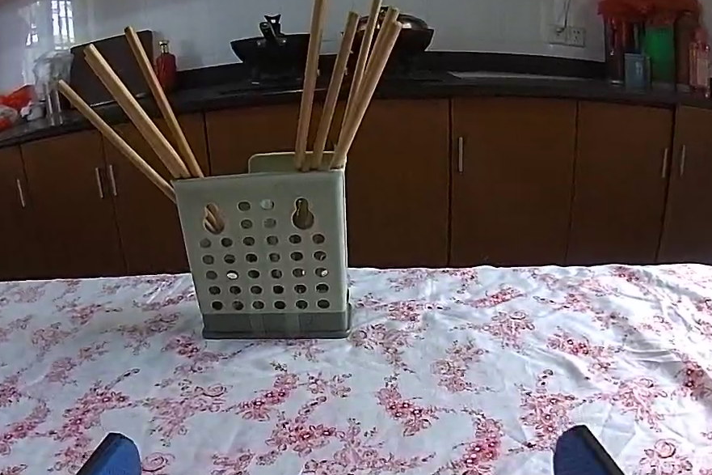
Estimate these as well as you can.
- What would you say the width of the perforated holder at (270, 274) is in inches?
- 5.1in.
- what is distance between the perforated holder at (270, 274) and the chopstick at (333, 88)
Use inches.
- 6.2in.
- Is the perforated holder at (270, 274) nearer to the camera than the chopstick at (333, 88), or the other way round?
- The chopstick.
